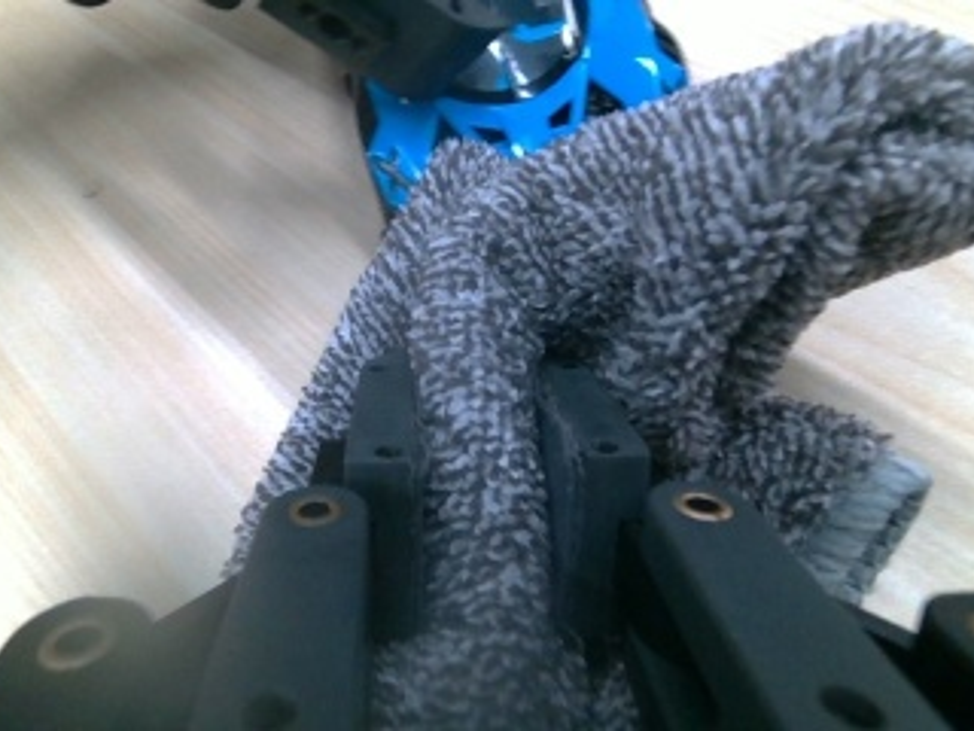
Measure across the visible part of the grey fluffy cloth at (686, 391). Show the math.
Physical span: about 8.2 cm
Opposite edges: (384, 243), (917, 505)
Span in pixels = sqrt((917 - 384)^2 + (505 - 243)^2) = 594 px
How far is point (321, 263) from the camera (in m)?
0.153
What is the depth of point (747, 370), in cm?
8.7
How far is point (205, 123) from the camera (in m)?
0.181
